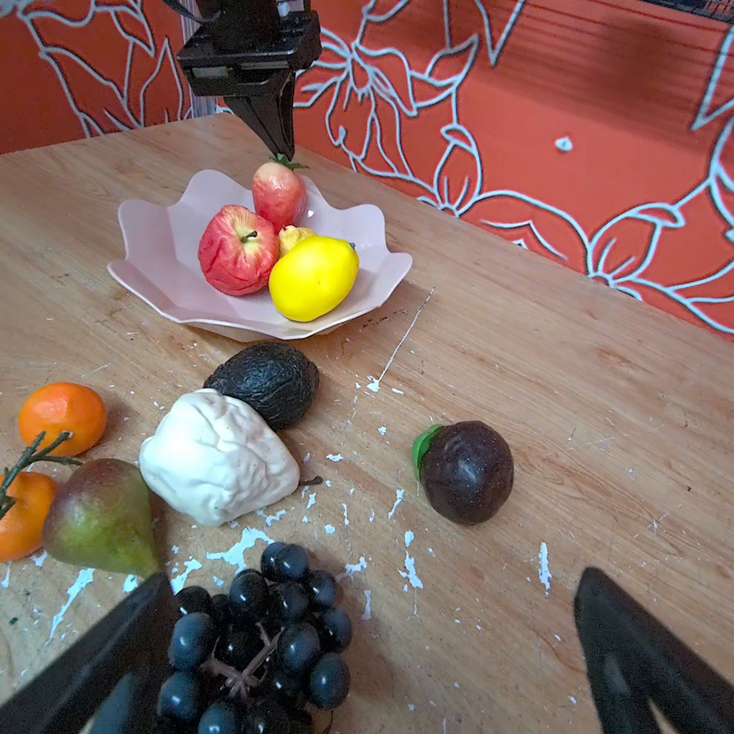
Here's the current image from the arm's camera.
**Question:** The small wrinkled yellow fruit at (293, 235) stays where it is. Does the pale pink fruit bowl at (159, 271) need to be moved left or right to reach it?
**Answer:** Right

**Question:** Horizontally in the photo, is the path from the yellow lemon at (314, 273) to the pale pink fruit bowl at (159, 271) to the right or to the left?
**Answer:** Left

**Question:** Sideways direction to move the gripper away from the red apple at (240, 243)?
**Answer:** Right

